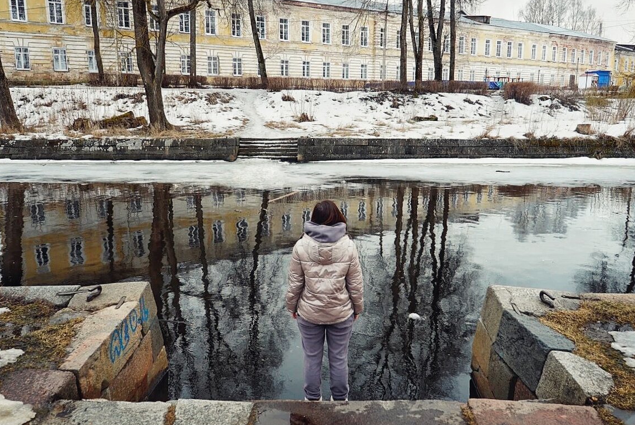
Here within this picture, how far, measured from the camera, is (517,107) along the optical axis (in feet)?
93.1

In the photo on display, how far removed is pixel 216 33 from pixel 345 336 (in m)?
44.6

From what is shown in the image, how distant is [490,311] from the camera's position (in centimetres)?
420

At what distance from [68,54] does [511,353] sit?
4309 cm

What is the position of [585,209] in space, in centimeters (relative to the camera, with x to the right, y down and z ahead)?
(554, -6, 1013)

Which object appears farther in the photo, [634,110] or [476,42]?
[476,42]

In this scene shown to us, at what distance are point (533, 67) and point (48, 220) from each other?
63.4 m

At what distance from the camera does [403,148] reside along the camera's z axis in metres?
17.9

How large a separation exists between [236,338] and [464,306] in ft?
8.18

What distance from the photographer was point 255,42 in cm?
3081

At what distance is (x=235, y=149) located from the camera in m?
17.5

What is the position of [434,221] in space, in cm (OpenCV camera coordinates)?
(217, 17, 901)

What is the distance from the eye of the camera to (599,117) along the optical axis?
933 inches

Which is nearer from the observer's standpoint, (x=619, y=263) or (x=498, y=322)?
(x=498, y=322)

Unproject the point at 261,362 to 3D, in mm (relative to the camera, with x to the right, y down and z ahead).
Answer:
(-485, 1296, 4206)

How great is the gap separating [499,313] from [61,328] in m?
3.43

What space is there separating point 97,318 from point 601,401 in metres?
3.49

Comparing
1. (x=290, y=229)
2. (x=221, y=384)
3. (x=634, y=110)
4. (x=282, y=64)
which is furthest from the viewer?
(x=282, y=64)

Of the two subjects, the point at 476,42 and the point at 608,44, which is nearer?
the point at 476,42

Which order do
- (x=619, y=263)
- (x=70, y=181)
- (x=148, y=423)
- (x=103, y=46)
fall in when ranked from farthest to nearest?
(x=103, y=46), (x=70, y=181), (x=619, y=263), (x=148, y=423)

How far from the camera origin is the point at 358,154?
17842 millimetres

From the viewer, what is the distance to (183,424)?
2.74 meters

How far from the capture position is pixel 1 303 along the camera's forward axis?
4176mm
